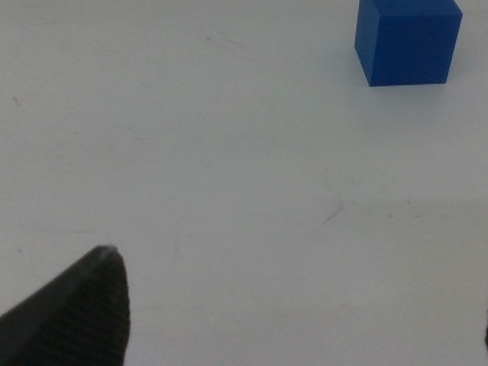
<question>How much left-right adjustment before the fingers are lined up with the blue cube @ (x=407, y=29)? [cm] Return JSON. Count right as positive.</question>
<answer>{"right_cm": 7}</answer>
<question>Advance the TCP 10cm along its approach direction: would it remain short of the blue cube @ (x=407, y=29)? Return JSON.</question>
<answer>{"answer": true}</answer>
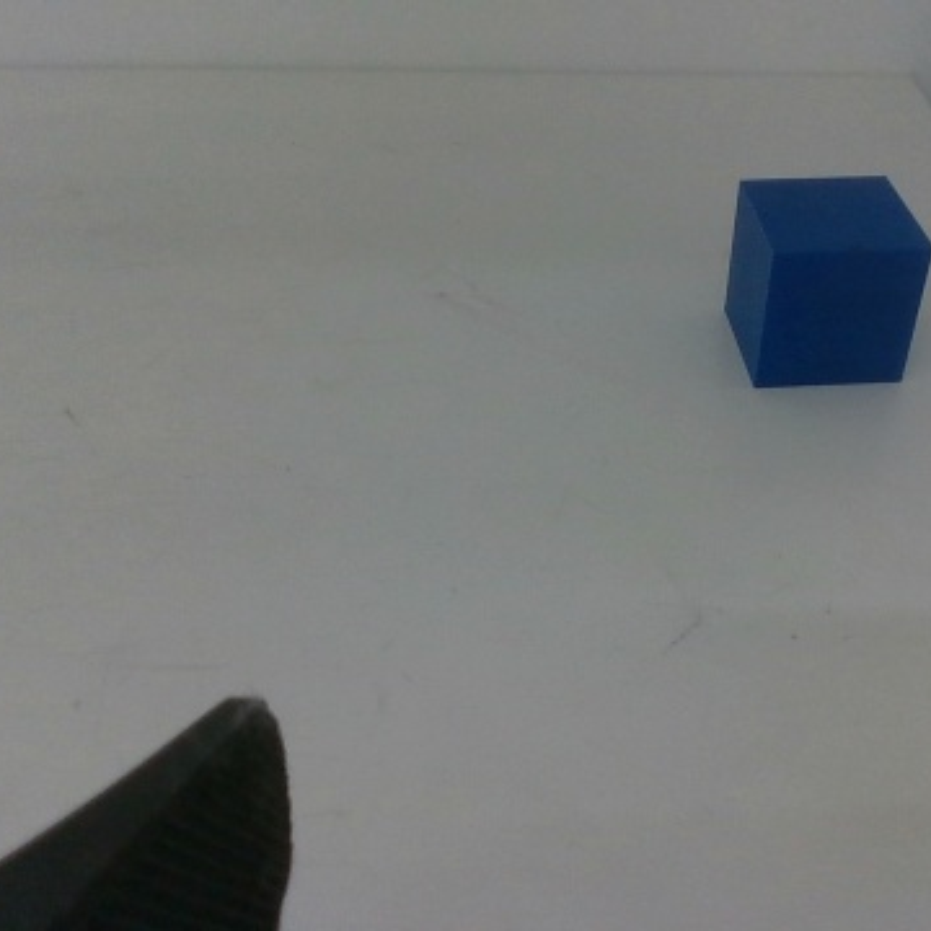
<question>How much left-right adjustment before the fingers are lined up with the blue cube @ (x=823, y=278)? [cm] Return JSON. Use signs: + is right.</question>
<answer>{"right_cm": 7}</answer>
<question>Advance the TCP 13cm along its approach direction: would it remain short of the blue cube @ (x=823, y=278)? Return JSON.</question>
<answer>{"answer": true}</answer>
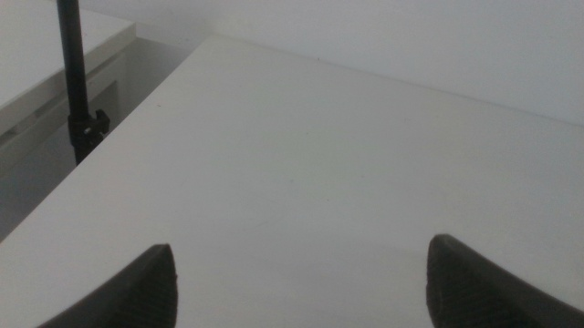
<question>How much left-right adjustment before the fingers are lined up with the black stand pole @ (x=75, y=82)? [cm] Return JSON. Positive means right.</question>
<answer>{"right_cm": -20}</answer>
<question>Advance the TCP 10cm along its approach direction: would it remain short of the black stand pole @ (x=75, y=82)? Return JSON.</question>
<answer>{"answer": true}</answer>
